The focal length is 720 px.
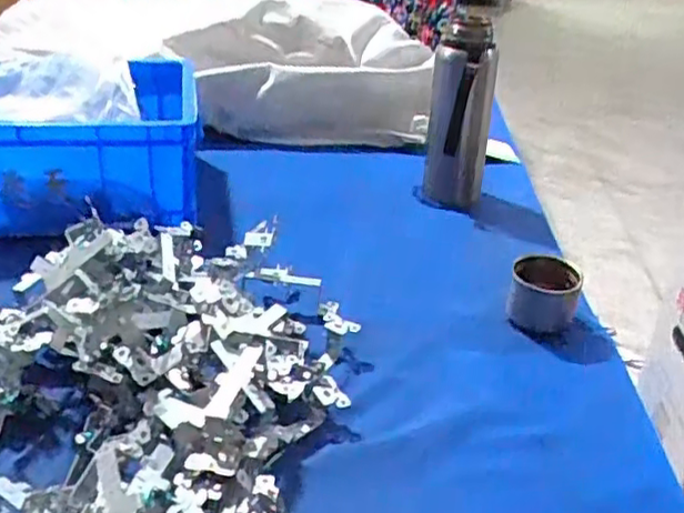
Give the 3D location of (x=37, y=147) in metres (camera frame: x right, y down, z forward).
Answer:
(-0.295, -0.106, 0.695)

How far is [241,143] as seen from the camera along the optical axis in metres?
1.026

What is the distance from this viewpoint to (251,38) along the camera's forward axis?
100.0cm

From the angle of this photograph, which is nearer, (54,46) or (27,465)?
(27,465)

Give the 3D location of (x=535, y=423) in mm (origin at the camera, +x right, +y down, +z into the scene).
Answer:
(150, 129, 556)

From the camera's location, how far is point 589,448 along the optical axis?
1.766 feet

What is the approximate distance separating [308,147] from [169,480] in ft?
2.213

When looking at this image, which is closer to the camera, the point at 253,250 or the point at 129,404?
the point at 129,404

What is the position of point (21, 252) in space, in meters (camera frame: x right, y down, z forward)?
(-0.320, -0.004, 0.717)

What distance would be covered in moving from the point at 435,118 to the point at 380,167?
0.458ft

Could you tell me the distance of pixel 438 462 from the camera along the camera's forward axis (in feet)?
1.666

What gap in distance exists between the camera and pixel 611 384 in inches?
23.76

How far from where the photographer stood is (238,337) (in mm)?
542

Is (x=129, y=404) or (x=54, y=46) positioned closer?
(x=129, y=404)

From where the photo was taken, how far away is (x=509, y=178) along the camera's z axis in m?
1.034

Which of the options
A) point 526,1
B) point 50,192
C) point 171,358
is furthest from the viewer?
point 526,1

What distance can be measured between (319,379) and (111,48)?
2.731 feet

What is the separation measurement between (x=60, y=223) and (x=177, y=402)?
33.1 centimetres

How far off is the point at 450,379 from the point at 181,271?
250 millimetres

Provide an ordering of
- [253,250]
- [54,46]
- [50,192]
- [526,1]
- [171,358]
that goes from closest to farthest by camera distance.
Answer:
[171,358] < [253,250] < [50,192] < [54,46] < [526,1]

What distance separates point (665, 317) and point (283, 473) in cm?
102.3

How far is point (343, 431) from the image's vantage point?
0.527 meters

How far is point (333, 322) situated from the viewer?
60.1 centimetres
